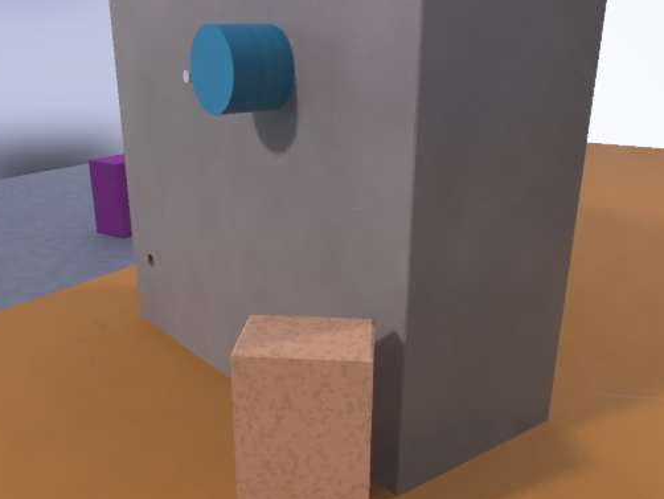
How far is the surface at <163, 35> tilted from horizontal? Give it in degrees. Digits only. 90
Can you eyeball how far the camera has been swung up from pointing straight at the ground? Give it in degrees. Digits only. 73
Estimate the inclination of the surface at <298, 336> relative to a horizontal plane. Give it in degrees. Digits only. 0
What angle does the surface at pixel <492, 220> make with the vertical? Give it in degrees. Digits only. 0
